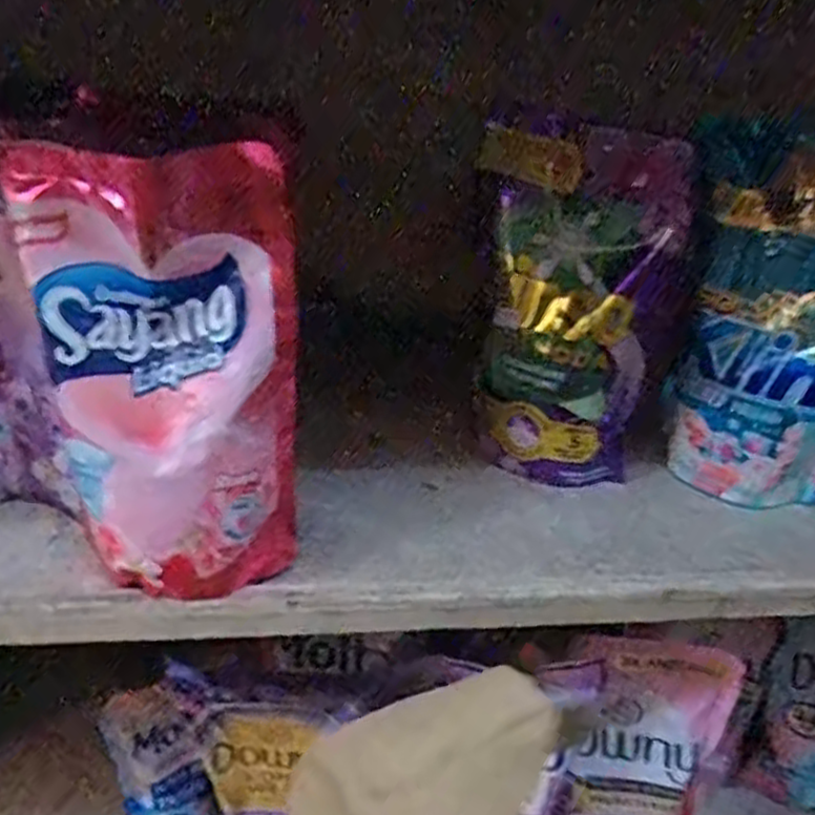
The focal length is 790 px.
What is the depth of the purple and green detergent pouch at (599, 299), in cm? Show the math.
Edge pixels: (565, 117), (562, 487)
Real span ~ 23.8 cm
Span in pixels = sqrt((565 - 562)**2 + (487 - 117)**2) = 370 px
Distance from the camera = focal length * real span / span in pixels = 790 * 23.8 / 370 = 50.8 cm
